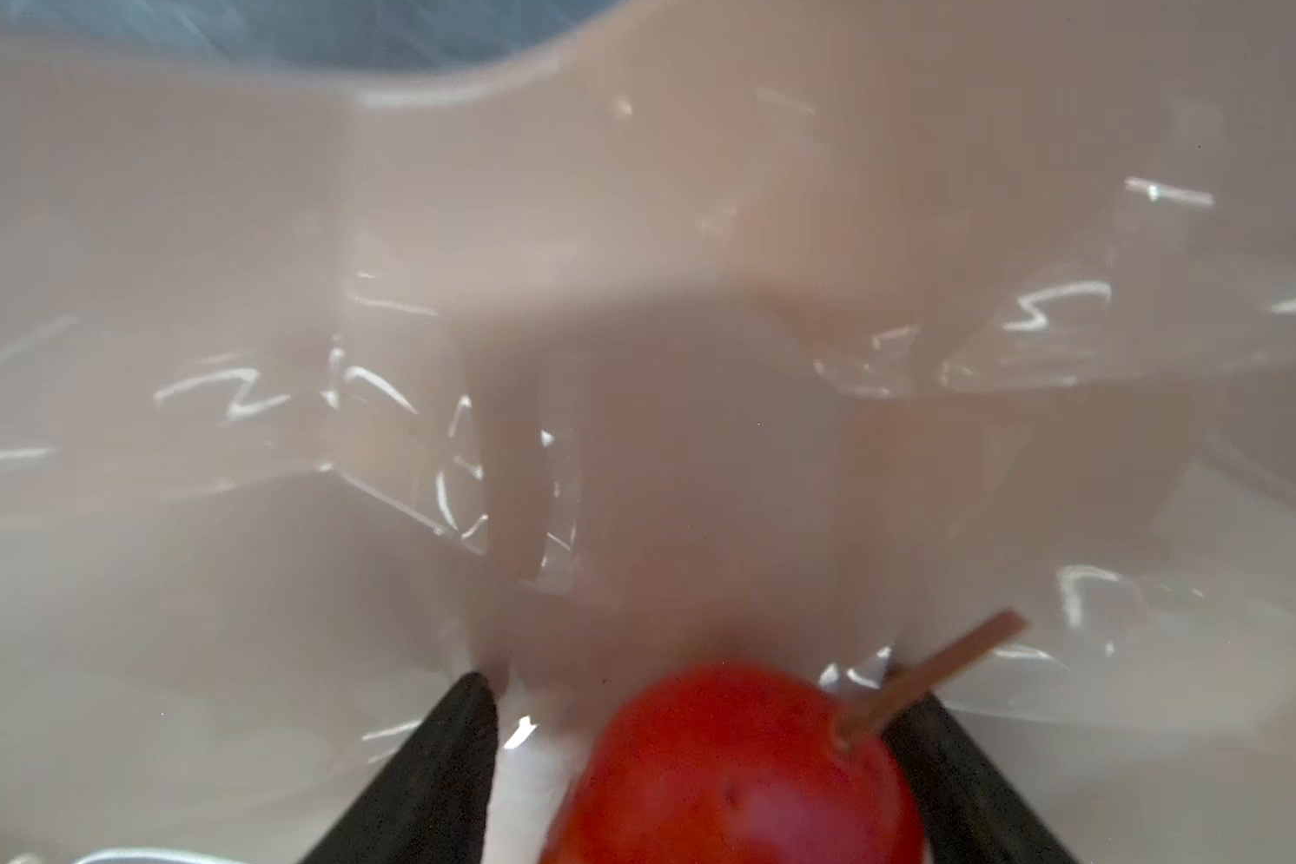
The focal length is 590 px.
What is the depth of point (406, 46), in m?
0.09
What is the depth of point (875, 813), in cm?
7.4
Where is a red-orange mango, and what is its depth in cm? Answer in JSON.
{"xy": [739, 794], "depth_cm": 7.4}
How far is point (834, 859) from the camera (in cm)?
7.0
